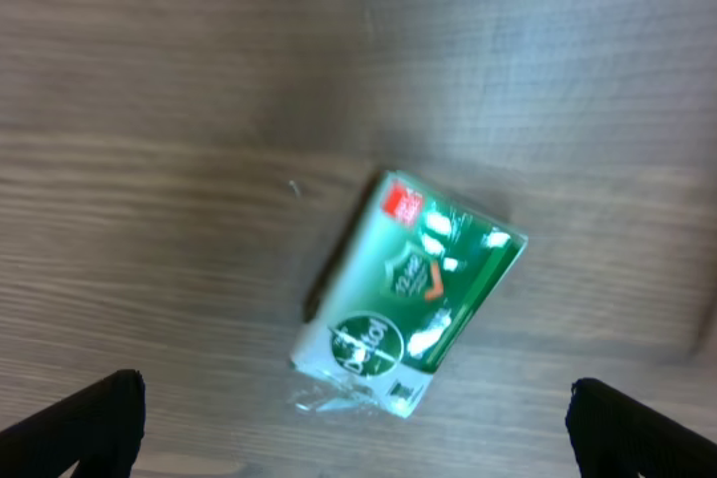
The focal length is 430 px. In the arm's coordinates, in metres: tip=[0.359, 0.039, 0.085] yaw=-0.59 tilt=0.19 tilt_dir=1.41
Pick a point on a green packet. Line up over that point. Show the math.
Green packet: pixel (428, 258)
Spot straight below the gripper: (371, 285)
Error right in the picture ≈ 0.019 m
Error up in the picture ≈ 0.011 m
Picture right, in the arm's axes = (cos(yaw), sin(yaw)) = (cos(-0.59), sin(-0.59)) = (0.831, -0.556)
Picture up, in the arm's axes = (-sin(yaw), cos(yaw)) = (0.556, 0.831)
Move = error right · picture right + error up · picture up = 0.019 · (0.831, -0.556) + 0.011 · (0.556, 0.831) = (0.022, -0.001) m
Target = tip + move = (0.359, 0.039) + (0.022, -0.001) = (0.381, 0.038) m
Length of the move = √(0.022² + (-0.001)²) = 0.022 m
Lined up before the move (within 0.02 m)? 0.022 ≥ 0.02, so no
